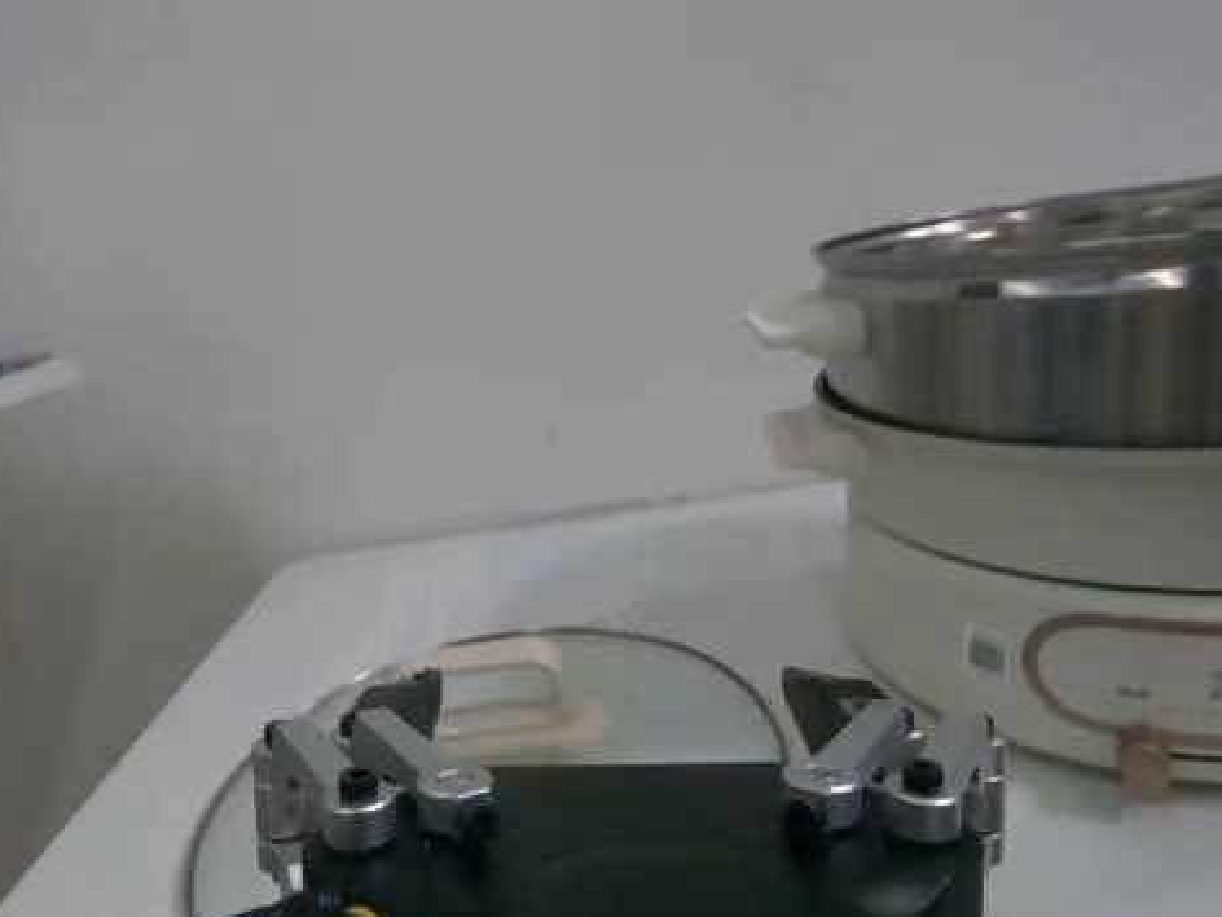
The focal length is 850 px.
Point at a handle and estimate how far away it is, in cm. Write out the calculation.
Pixel: (811, 322)
Edges: (746, 325), (863, 325)
Apparent size = 863 − 746 = 117 px
Actual size ≈ 5.2 cm
Depth = focal length × actual size / apparent size = 850 × 5.2 / 117 = 37.8 cm
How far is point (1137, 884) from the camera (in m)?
0.303
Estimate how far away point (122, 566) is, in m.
0.782
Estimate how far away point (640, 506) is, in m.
0.752
